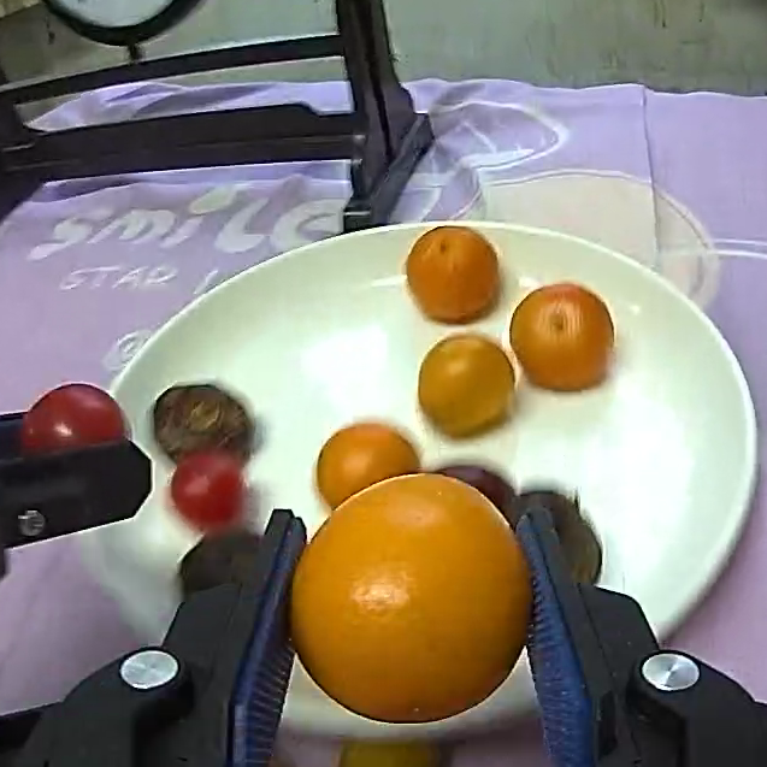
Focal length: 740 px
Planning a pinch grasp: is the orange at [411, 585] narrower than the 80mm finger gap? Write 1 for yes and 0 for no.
1

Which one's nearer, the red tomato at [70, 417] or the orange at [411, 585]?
The orange.

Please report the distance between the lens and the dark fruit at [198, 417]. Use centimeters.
28.8cm.

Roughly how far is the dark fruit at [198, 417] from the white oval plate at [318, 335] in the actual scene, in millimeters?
84mm.

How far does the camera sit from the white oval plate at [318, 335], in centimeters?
35.3cm.

